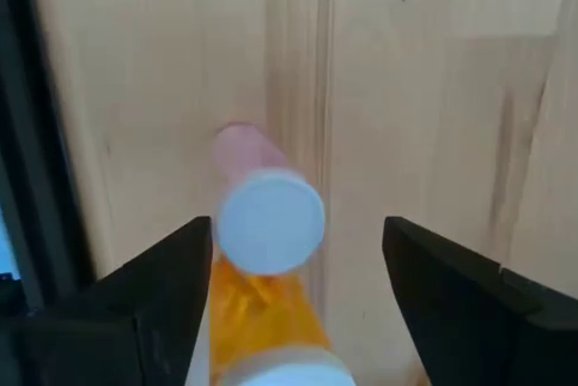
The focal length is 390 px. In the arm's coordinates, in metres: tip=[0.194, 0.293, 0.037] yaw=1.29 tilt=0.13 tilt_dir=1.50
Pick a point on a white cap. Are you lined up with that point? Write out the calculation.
White cap: at (271, 223)
Spot straight below the gripper: (303, 234)
Error right in the picture ≈ -0.011 m
Error up in the picture ≈ 0.010 m
Picture right, in the arm's axes = (cos(yaw), sin(yaw)) = (cos(1.29), sin(1.29)) = (0.277, 0.961)
Picture up, in the arm's axes = (-sin(yaw), cos(yaw)) = (-0.961, 0.277)
Move = error right × picture right + error up × picture up = -0.011 × (0.277, 0.961) + 0.010 × (-0.961, 0.277) = (-0.013, -0.008) m
Goal = tip + move = (0.194, 0.293) + (-0.013, -0.008) = (0.181, 0.285) m
Length of the move = √((-0.013)² + (-0.008)²) = 0.015 m
Lined up (within 0.02 m)? 0.015 < 0.02, so yes
